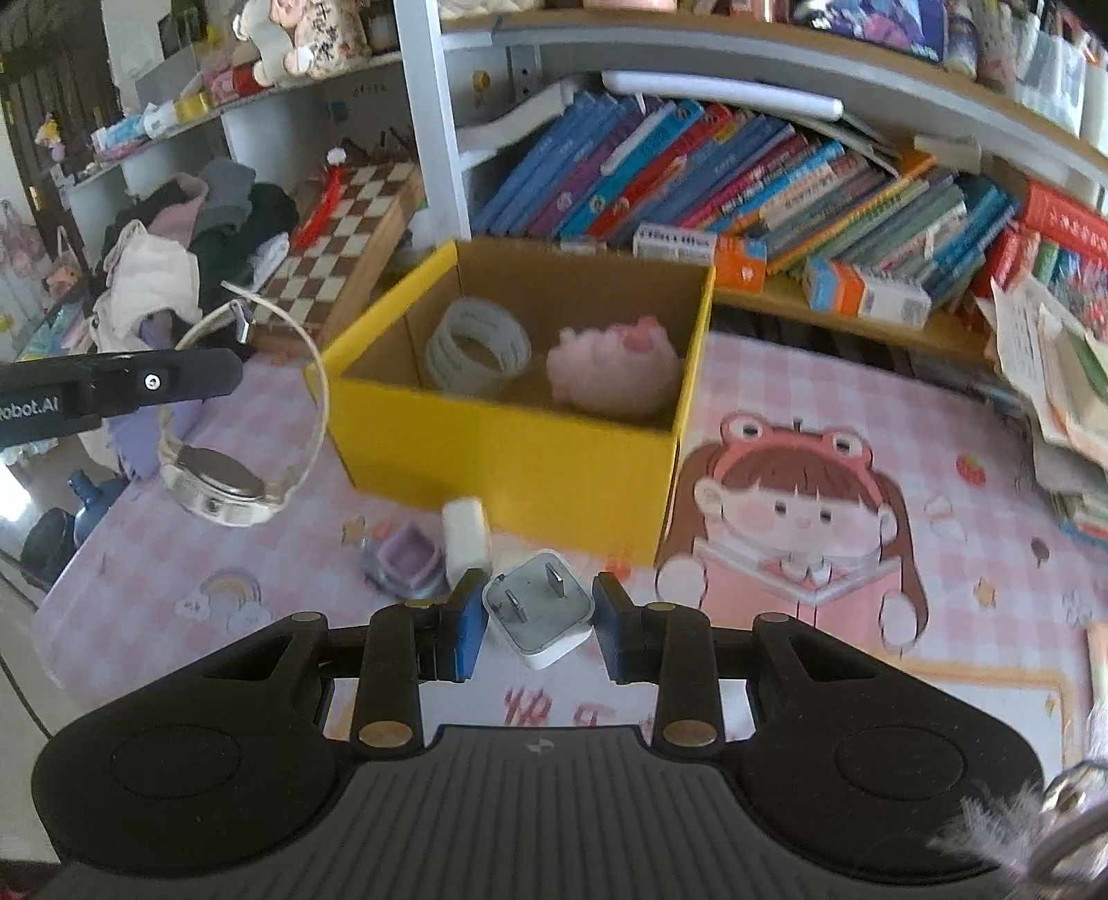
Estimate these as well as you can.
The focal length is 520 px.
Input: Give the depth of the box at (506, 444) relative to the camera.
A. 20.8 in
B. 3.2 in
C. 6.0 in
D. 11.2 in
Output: D. 11.2 in
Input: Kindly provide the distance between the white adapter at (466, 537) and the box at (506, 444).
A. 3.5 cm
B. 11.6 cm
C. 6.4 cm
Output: C. 6.4 cm
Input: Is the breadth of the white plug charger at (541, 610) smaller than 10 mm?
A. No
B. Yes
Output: A. No
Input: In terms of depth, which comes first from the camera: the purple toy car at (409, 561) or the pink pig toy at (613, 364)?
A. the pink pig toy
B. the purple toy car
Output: B. the purple toy car
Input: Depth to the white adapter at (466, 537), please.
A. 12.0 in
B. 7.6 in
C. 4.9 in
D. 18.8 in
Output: A. 12.0 in
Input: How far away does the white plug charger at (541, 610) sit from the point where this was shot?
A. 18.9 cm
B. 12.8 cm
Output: B. 12.8 cm
